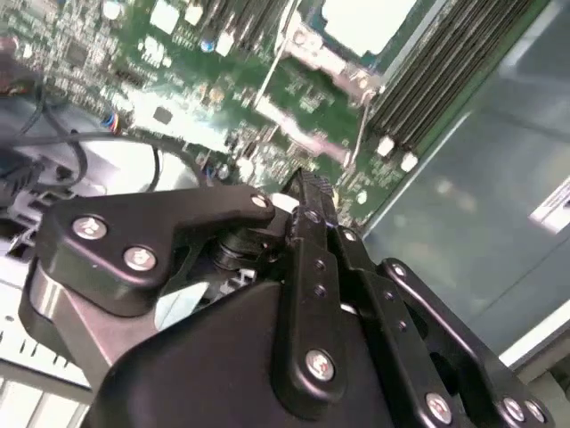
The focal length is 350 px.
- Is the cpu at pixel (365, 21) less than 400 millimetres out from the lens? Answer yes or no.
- Yes.
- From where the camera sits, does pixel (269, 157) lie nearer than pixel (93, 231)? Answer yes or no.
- No.
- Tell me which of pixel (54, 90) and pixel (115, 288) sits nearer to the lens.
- Pixel (115, 288).
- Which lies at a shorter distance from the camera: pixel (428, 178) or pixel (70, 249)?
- Pixel (70, 249).
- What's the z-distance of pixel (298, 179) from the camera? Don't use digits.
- One hundred sixty millimetres.
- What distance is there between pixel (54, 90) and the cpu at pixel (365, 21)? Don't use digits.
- One hundred ninety-three millimetres.
